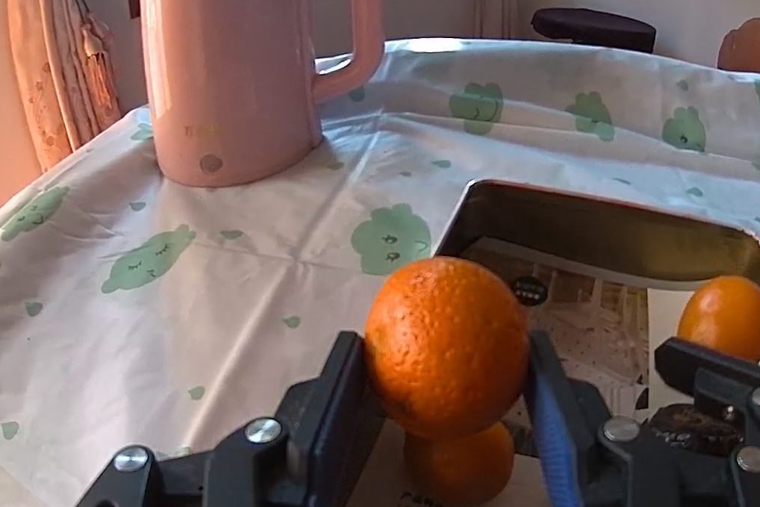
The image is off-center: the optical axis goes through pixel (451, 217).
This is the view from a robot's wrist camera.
In centimeters, what is the displacement from the camera's optical center to the pink kettle? Use the axes x right, y down, z forward.
=> [-14.0, -9.5, 28.0]
